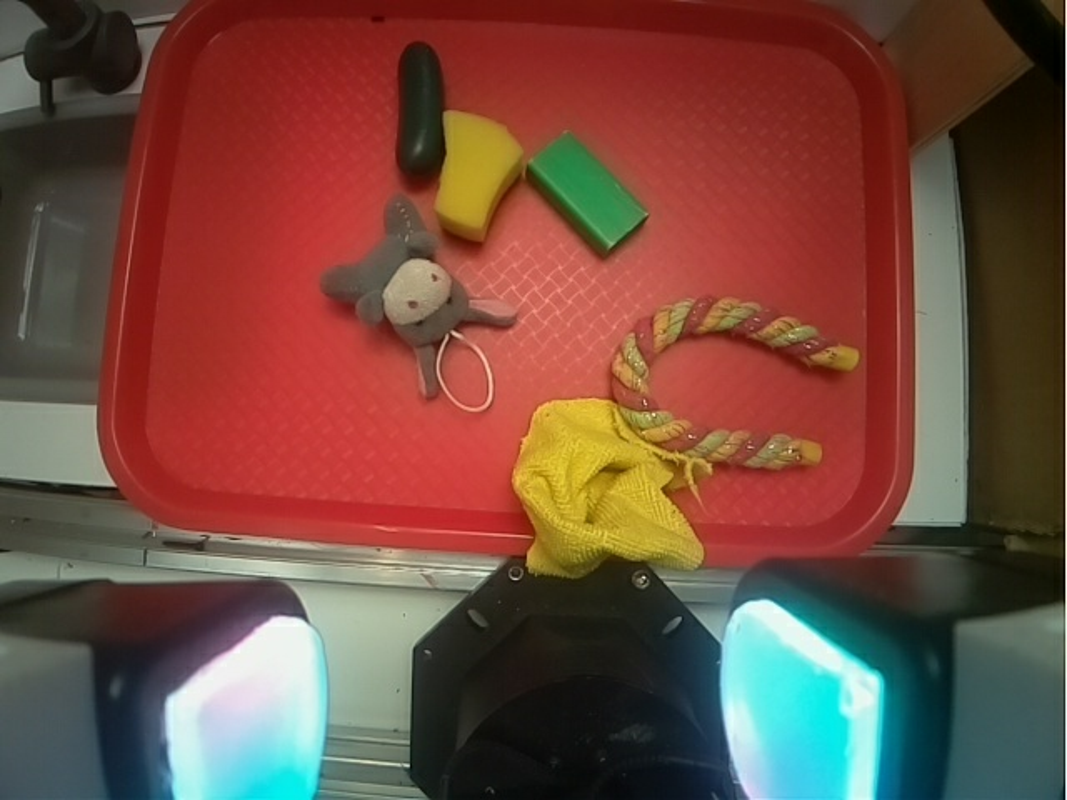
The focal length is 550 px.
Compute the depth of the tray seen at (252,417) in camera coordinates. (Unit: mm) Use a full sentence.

The depth of the tray seen at (252,417) is 283 mm.

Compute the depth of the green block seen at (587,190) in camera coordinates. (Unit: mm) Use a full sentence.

The depth of the green block seen at (587,190) is 271 mm.

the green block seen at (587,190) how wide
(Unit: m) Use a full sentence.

The real width of the green block seen at (587,190) is roughly 0.032 m.

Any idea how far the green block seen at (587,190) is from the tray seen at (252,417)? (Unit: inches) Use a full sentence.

In the real scene, the green block seen at (587,190) and the tray seen at (252,417) are separated by 8.1 in, point to point.

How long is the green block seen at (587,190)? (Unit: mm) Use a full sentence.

The longest visible dimension of the green block seen at (587,190) is 62 mm.

